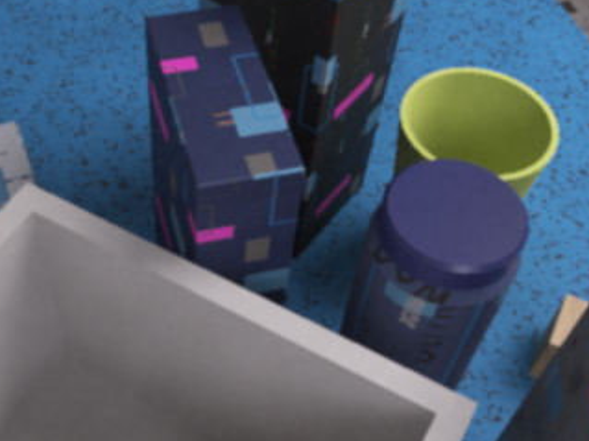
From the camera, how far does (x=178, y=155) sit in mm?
341

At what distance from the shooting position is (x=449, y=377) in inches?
15.16

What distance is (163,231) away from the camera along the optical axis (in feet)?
1.439

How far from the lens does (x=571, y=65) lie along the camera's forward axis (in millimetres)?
625

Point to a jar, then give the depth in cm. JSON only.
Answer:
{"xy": [436, 266], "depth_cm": 32.3}

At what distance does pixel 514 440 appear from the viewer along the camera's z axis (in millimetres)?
387

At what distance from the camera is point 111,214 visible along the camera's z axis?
506mm

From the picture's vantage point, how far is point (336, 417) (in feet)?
1.146

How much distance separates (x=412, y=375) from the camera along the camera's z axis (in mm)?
321

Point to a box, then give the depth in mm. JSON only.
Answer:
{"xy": [220, 152], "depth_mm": 321}
